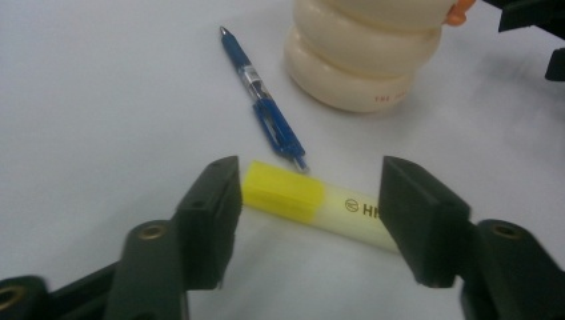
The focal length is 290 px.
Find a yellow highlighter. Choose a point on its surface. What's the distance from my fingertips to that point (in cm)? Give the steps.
Where the fingertips would meet: pixel (307, 179), depth ≈ 11.4 cm
Yellow highlighter: pixel (285, 194), depth ≈ 14.6 cm
Ahead = object depth - fingertip depth = 14.6 - 11.4 = 3.2 cm
Right of the fingertips ≈ -0.8 cm
Down from the fingertips ≈ 0.9 cm
Total distance = sqrt(ahead^2 + right^2 + down^2) = sqrt(3.2^2 + (-0.8)^2 + 0.9^2) = 3.4 cm
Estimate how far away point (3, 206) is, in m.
0.131
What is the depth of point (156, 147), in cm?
16.5
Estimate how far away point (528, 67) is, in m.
0.320
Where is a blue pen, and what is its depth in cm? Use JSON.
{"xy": [283, 140], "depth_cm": 17.5}
